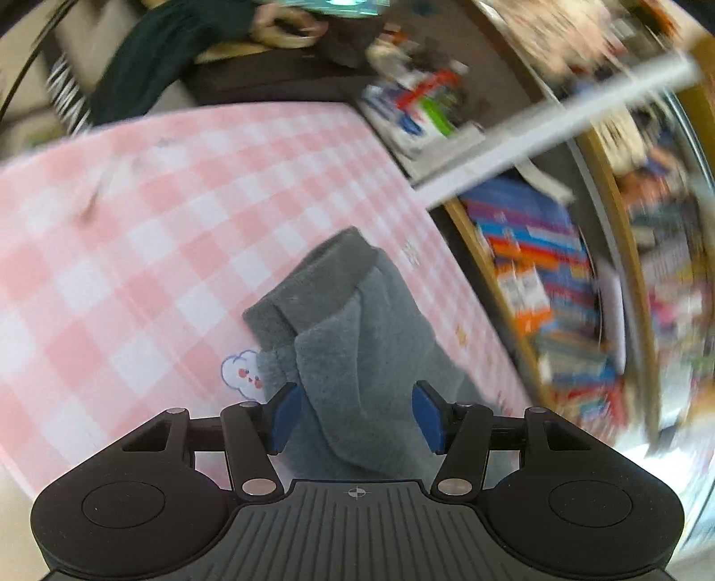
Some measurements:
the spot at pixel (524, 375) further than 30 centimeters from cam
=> yes
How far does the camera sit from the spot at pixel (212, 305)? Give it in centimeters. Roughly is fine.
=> about 18 centimeters
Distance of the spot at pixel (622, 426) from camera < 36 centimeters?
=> no
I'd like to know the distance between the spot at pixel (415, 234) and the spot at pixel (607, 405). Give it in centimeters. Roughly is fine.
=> about 75 centimeters
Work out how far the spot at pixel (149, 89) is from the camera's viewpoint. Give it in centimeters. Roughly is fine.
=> about 23 centimeters
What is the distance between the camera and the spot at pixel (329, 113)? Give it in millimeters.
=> about 400 millimeters
